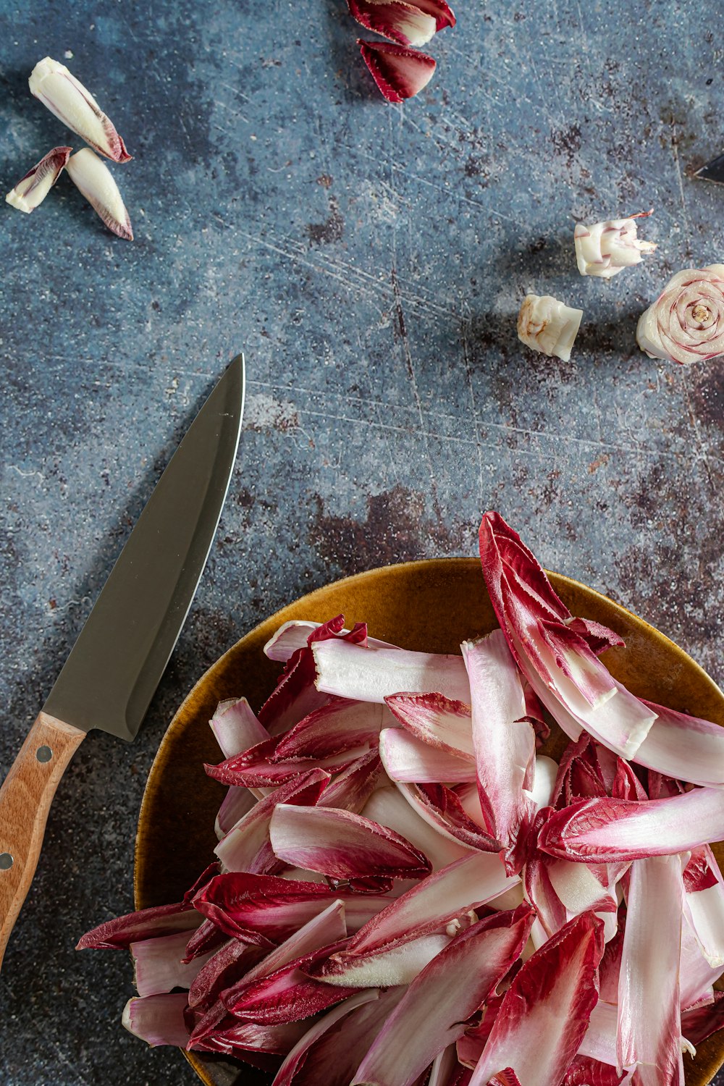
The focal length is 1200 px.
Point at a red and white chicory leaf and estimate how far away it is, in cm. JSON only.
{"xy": [556, 645], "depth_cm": 44.1}
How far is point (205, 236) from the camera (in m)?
0.515
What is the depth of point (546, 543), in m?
0.524
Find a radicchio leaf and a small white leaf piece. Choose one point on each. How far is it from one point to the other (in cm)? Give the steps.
Radicchio leaf: pixel (500, 743), depth ~ 43.1 cm
Small white leaf piece: pixel (76, 108), depth ~ 49.7 cm
Difference in the image plane ~ 30.4 cm
Depth difference = 49.7 - 43.1 = 6.6 cm
Total distance = sqrt(difference in the image plane**2 + depth difference**2) = sqrt(30.4**2 + 6.6**2) = 31.1 cm
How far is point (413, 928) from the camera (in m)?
0.417
